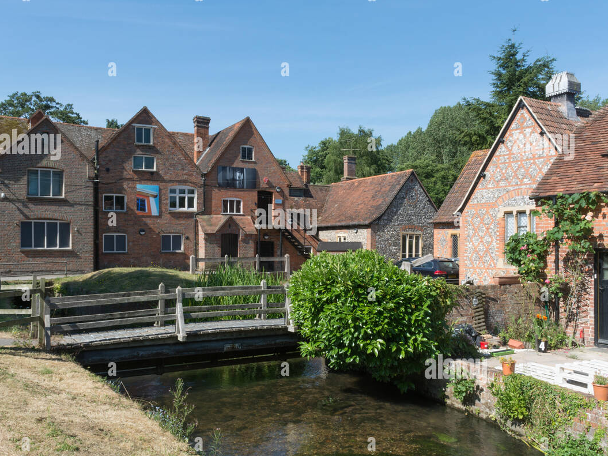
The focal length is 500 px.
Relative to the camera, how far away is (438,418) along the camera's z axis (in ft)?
35.7

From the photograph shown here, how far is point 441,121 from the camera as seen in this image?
232 feet

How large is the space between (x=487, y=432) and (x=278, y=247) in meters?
29.0

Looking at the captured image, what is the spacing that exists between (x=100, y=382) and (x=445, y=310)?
821cm

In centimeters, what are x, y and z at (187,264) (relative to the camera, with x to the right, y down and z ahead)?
(-805, 250, 3432)

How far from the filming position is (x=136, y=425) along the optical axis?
25.7ft

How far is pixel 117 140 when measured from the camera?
3278 centimetres

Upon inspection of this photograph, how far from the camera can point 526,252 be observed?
15.7m

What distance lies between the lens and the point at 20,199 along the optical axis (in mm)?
29046

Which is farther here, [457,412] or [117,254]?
[117,254]

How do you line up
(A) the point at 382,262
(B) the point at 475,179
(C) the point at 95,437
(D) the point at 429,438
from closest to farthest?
(C) the point at 95,437
(D) the point at 429,438
(A) the point at 382,262
(B) the point at 475,179

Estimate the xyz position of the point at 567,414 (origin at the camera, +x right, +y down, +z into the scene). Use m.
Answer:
(4.71, 3.33, 9.06)

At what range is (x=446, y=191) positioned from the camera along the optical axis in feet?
184

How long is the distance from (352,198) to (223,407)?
3167cm

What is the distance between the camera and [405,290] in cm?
1144

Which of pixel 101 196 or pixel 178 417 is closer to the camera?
pixel 178 417

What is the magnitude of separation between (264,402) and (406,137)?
2899 inches

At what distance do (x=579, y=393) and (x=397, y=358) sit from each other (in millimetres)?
3637

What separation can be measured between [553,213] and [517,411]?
294 inches

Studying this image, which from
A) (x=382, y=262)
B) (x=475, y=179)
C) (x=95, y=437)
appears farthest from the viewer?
(x=475, y=179)

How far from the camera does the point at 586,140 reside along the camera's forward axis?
16771mm

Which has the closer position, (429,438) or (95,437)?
(95,437)

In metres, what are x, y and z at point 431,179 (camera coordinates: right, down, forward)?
(14.26, -5.40, 57.39)
